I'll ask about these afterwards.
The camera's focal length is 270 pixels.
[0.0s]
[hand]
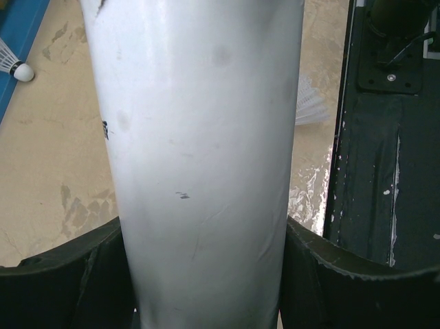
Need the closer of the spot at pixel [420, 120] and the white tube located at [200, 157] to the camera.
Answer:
white tube located at [200, 157]
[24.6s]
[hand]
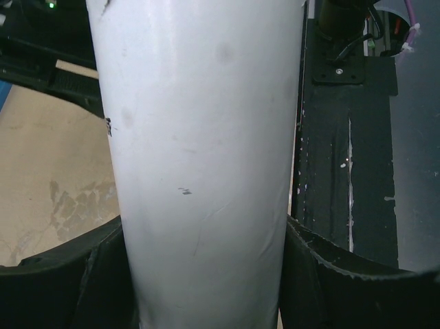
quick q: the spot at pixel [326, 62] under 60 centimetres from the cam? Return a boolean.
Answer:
True
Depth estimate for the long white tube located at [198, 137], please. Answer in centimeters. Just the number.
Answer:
6.6
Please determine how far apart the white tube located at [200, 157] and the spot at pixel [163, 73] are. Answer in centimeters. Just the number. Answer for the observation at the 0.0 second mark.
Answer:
2.2
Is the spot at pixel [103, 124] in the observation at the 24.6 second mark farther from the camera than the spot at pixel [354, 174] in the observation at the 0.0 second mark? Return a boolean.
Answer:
True
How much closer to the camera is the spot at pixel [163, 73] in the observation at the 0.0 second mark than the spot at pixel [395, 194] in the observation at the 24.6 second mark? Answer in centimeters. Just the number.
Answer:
25.1
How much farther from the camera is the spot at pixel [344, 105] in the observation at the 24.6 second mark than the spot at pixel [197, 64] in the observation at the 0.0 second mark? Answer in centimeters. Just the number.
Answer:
30.2
